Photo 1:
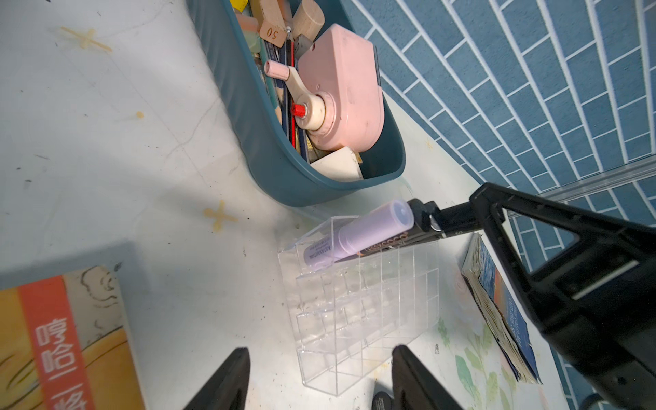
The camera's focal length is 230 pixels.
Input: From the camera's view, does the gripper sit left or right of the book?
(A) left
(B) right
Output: (A) left
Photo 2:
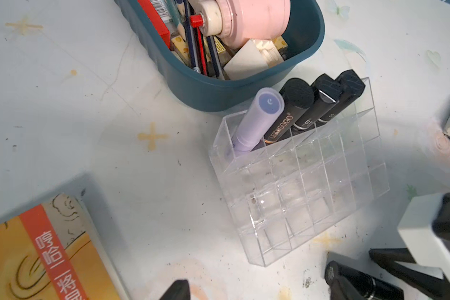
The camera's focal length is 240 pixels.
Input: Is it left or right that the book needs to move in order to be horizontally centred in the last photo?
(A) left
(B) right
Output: (B) right
